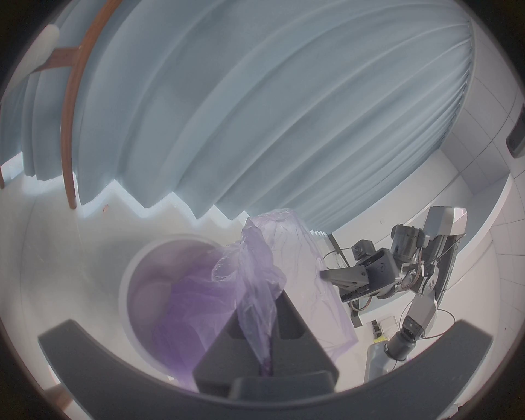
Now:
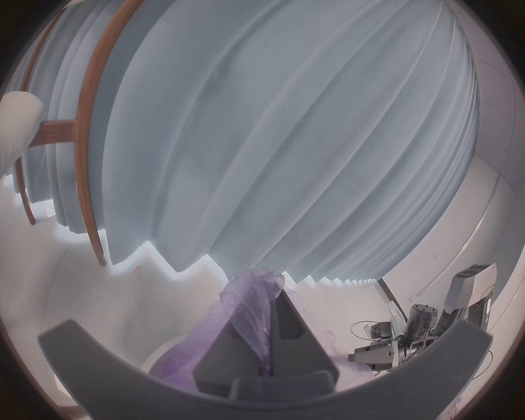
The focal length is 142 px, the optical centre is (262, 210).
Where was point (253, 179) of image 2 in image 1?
[222, 115]
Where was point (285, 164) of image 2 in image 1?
[252, 104]
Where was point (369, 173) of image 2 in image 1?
[326, 126]
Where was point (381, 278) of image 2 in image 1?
[330, 233]
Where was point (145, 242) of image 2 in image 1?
[113, 181]
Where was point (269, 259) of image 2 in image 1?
[231, 196]
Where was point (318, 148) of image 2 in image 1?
[284, 94]
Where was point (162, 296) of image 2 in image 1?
[132, 234]
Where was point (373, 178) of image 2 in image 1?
[329, 131]
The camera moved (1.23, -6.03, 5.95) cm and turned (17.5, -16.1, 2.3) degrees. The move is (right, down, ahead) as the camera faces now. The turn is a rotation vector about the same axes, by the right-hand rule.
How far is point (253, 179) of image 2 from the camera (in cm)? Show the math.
Same point in image 1: (222, 115)
Lens distortion: too large to triangulate
Depth by eye ≈ 34.0 cm
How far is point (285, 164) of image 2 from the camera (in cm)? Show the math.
Same point in image 1: (252, 104)
Lens distortion: too large to triangulate
Depth by eye ≈ 31.1 cm
